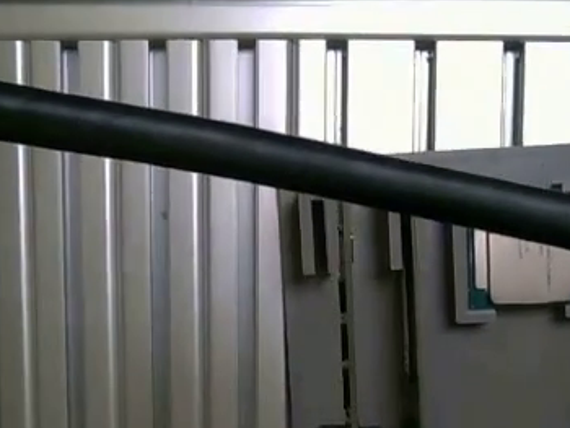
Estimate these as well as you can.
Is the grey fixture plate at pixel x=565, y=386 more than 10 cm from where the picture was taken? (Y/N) Y.
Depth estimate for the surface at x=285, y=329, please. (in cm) 29
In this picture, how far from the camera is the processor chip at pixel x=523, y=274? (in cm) 27
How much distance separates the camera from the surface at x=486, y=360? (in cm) 28
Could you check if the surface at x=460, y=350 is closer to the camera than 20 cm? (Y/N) N.
